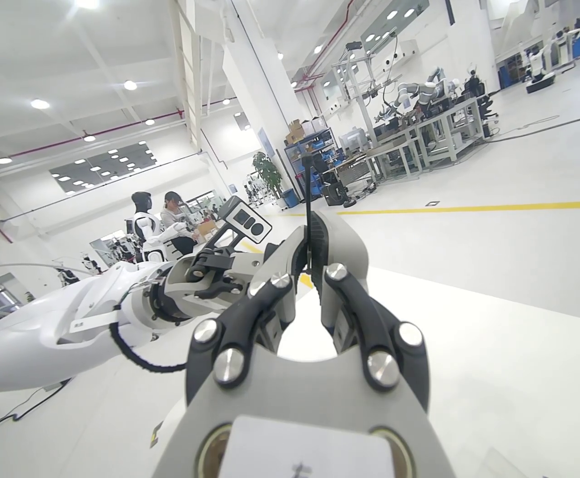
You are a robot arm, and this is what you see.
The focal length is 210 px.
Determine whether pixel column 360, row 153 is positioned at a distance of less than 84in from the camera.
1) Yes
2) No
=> 2
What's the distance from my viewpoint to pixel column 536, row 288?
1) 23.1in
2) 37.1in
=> 2
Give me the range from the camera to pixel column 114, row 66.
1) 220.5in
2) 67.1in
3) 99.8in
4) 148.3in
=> 1
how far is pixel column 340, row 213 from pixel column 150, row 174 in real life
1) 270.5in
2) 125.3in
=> 1
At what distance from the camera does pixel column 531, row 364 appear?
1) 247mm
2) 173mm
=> 1
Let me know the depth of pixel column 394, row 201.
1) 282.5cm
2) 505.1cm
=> 1
